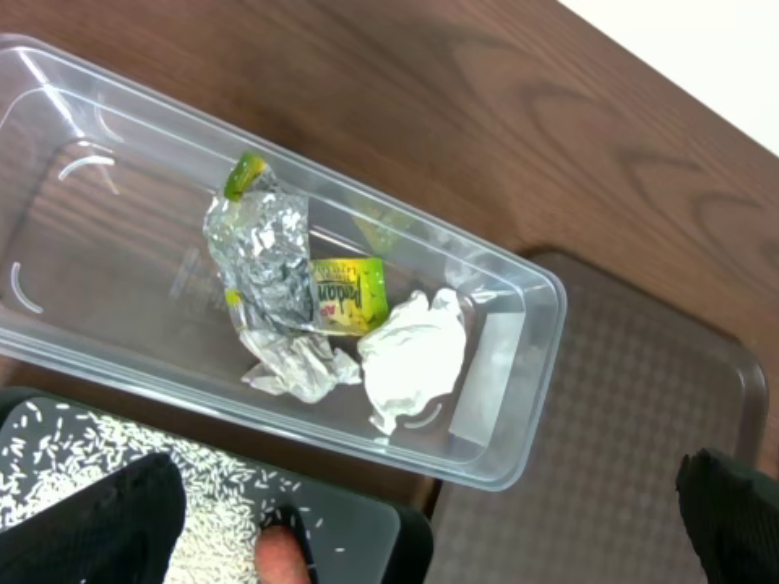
**Question:** If the camera were centred on the white tissue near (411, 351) and should pan to centre the silver foil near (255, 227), which pan direction would be an error, right or left?
**Answer:** Right

**Question:** Told to pick the object farther right in the photo, which should the robot choose: the white tissue or the silver foil?
**Answer:** The white tissue

